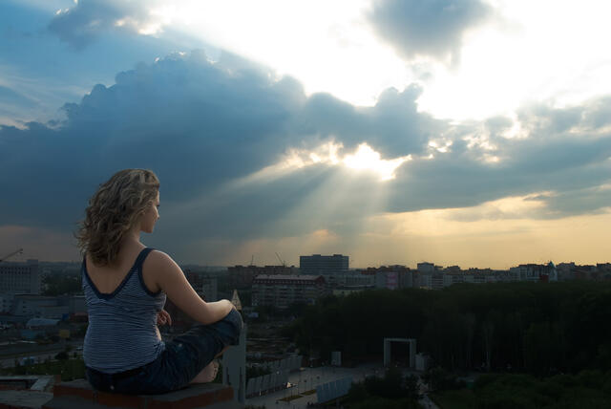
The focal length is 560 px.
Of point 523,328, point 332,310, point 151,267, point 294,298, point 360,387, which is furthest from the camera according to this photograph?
point 294,298

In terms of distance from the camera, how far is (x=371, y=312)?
34.8m

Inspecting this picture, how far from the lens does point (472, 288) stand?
36.7 metres

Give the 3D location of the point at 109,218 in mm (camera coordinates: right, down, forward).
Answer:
(-791, 56, 2248)

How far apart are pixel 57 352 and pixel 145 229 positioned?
121 ft

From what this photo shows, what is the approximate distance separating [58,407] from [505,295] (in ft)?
110

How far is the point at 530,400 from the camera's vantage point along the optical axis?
1630 centimetres

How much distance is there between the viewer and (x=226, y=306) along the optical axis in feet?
8.07

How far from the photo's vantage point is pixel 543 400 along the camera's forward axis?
16859 mm

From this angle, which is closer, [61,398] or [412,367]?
[61,398]

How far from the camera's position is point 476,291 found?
34156 millimetres

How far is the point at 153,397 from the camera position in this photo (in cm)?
218

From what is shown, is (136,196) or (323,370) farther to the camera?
(323,370)

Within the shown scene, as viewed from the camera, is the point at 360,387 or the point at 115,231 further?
the point at 360,387

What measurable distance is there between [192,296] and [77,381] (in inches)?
29.7

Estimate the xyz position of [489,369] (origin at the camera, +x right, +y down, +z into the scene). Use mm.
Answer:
(9847, 8824, 29891)

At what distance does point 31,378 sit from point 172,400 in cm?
1076

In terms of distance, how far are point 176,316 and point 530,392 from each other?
1301 centimetres

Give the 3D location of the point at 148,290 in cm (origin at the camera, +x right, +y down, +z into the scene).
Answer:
(-62, 34, 221)

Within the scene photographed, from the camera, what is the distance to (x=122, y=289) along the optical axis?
2205mm

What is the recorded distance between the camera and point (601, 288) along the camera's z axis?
33.4 m

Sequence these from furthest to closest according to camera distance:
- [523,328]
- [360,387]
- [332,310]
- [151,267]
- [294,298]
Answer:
[294,298], [332,310], [523,328], [360,387], [151,267]

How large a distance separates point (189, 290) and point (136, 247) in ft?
0.89
